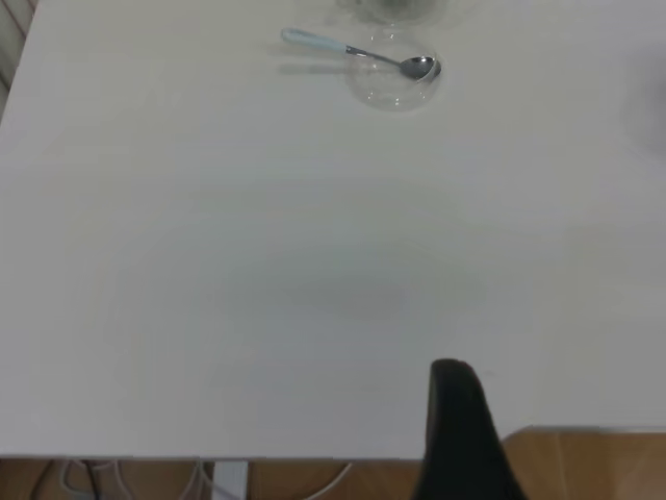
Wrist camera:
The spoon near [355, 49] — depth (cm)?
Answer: ~60.5 cm
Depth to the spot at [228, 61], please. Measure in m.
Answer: ~0.601 m
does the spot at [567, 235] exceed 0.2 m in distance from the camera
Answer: yes
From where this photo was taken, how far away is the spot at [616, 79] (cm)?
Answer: ~59.0 cm
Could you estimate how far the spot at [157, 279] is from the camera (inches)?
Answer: ~19.8 in
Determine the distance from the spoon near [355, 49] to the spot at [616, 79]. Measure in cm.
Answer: ~24.1 cm
